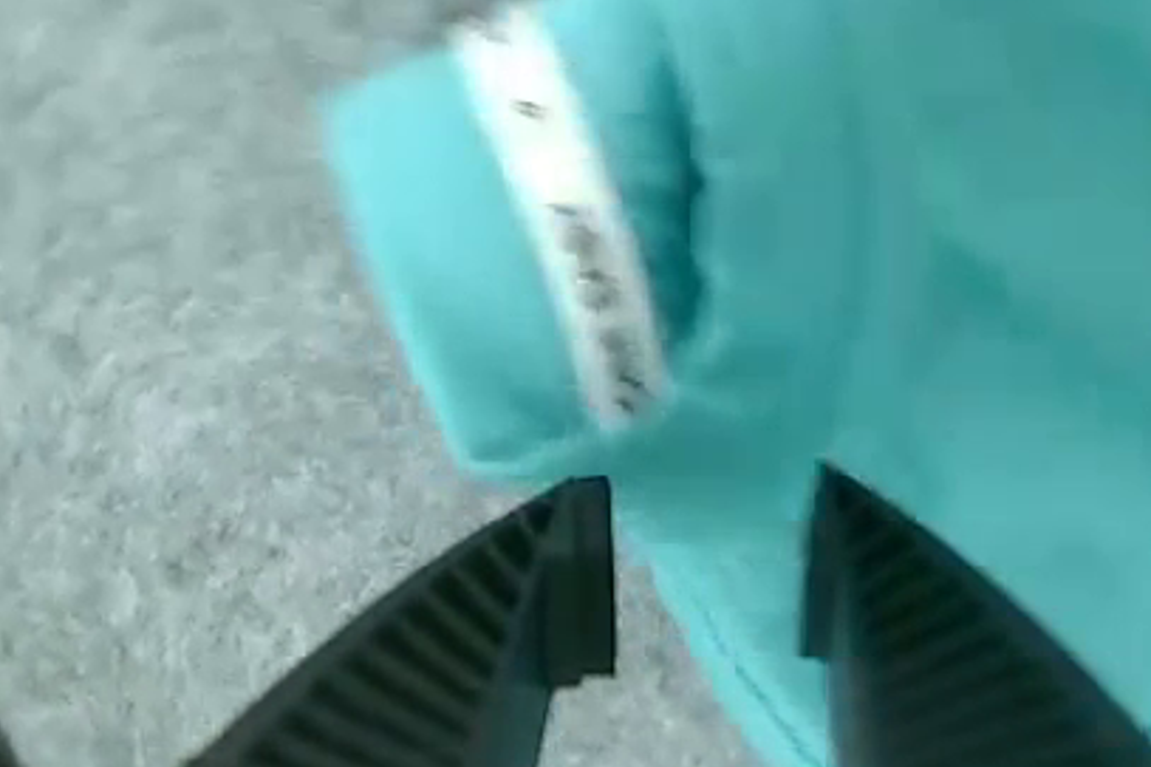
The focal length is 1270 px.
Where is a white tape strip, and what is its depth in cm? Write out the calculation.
Position in the image: (564, 222)
Edges: (493, 12), (646, 411)
Apparent size = sqrt((646 - 493)^2 + (411 - 12)^2) = 427 px
Actual size: about 5.1 cm
Depth = focal length * actual size / apparent size = 1270 * 5.1 / 427 = 15.2 cm
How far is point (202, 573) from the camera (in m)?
0.20
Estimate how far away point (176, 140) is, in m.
0.19
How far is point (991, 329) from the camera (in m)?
0.14
